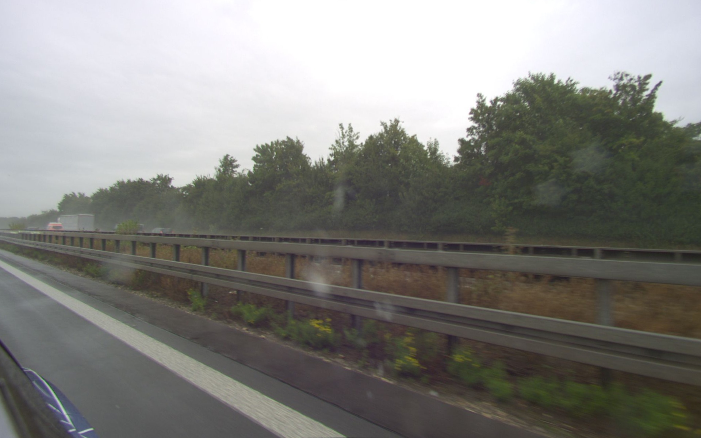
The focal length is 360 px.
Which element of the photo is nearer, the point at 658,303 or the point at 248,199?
the point at 658,303

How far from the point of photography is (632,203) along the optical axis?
872 inches

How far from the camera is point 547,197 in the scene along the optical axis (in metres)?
25.1

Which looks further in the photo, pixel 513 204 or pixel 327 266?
pixel 513 204

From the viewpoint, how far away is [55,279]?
9.77 m

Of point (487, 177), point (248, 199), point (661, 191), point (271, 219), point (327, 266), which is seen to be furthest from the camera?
point (248, 199)

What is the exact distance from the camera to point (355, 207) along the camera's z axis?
36.3 metres

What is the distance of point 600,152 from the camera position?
25.8 meters

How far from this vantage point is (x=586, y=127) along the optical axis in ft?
81.6

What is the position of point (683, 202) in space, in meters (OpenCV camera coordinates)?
(20.15, -0.92, 21.68)

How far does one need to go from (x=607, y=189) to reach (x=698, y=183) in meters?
4.86

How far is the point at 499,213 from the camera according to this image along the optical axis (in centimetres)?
2720

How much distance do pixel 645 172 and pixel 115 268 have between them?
1103 inches

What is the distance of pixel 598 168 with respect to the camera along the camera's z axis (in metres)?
23.7

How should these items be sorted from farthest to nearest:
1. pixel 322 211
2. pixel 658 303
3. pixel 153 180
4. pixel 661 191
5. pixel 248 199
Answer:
pixel 153 180, pixel 248 199, pixel 322 211, pixel 661 191, pixel 658 303

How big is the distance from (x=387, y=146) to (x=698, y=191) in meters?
23.6

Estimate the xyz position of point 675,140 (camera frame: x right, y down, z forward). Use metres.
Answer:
(21.90, -4.99, 24.10)

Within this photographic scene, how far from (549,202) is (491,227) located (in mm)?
4547

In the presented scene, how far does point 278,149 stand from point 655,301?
4647 cm

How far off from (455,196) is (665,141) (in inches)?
552

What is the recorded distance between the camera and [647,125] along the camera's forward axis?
25.0 metres

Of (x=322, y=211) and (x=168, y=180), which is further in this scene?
(x=168, y=180)

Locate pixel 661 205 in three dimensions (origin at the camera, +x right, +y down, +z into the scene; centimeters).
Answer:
(1900, -71, 2185)
